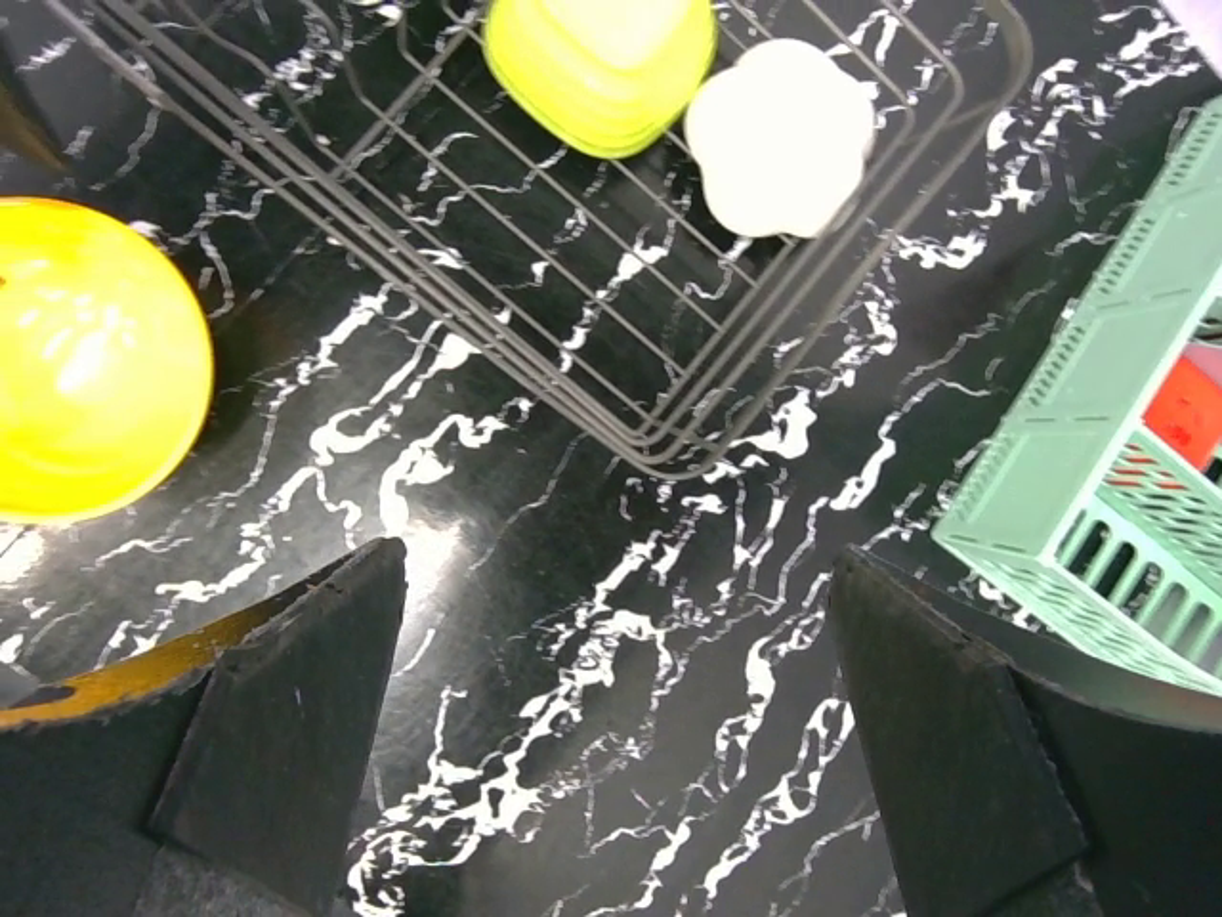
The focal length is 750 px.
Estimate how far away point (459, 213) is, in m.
0.383
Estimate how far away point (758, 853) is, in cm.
42.8
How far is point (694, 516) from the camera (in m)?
0.412
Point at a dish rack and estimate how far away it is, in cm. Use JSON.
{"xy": [592, 276], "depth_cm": 39.7}
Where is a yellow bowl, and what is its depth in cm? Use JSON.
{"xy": [104, 329], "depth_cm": 32.3}
